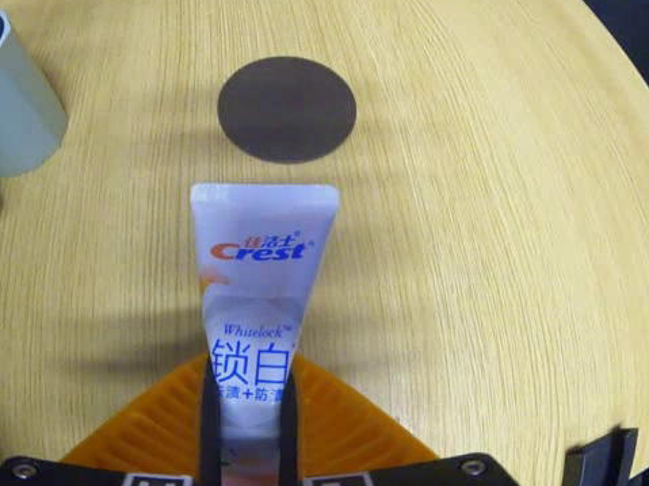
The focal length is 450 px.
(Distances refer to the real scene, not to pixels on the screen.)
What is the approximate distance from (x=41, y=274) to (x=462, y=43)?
14.91 inches

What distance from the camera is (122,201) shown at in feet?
0.786

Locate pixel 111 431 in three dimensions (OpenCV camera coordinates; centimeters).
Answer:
(-5.0, 5.8, 9.2)

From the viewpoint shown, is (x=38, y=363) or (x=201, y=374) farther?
(x=38, y=363)

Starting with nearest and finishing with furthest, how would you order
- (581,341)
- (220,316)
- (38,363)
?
1. (220,316)
2. (38,363)
3. (581,341)

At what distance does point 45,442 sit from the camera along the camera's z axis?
186 millimetres

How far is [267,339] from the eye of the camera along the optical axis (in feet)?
0.394

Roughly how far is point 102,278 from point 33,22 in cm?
28.7

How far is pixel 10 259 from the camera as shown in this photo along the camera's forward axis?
21.8 centimetres

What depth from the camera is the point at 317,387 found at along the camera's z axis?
13.0cm

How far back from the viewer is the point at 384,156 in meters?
0.278

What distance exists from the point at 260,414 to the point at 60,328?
157mm

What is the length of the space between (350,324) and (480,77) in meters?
0.241

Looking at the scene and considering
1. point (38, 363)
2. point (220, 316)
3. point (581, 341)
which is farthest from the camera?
point (581, 341)

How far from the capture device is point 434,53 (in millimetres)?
318

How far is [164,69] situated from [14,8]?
0.689 feet

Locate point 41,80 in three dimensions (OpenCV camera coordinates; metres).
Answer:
(-0.171, -0.110, 0.206)

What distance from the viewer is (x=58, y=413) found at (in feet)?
0.634

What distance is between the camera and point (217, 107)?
27.3cm

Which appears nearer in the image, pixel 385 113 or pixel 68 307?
pixel 68 307

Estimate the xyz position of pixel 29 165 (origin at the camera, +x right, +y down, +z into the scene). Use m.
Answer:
(-0.191, -0.052, 0.231)

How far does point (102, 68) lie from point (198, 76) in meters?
0.079

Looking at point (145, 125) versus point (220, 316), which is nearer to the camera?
point (220, 316)
